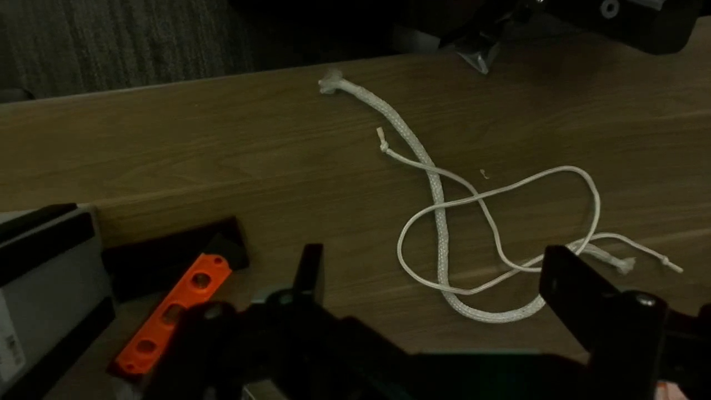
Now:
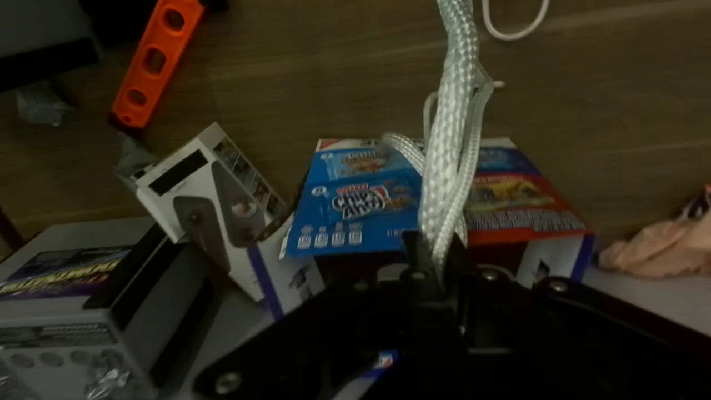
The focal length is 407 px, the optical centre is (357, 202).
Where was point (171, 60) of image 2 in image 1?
hidden
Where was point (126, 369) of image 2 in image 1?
out of view
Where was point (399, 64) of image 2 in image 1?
[397, 301]
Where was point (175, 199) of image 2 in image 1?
out of view
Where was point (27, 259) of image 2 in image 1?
out of view
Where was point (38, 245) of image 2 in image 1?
out of view
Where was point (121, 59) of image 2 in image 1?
[135, 309]
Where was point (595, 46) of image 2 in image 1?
hidden
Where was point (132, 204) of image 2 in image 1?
out of view
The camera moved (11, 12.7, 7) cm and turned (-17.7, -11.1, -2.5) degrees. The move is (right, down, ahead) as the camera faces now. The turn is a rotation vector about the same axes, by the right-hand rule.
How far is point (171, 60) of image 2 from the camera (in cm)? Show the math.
Match in image 1: hidden, so can't triangulate
Depth by eye ≈ 46.1 cm
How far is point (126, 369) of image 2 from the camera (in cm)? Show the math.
Match in image 1: out of view, so can't triangulate
Depth by eye ≈ 45.0 cm
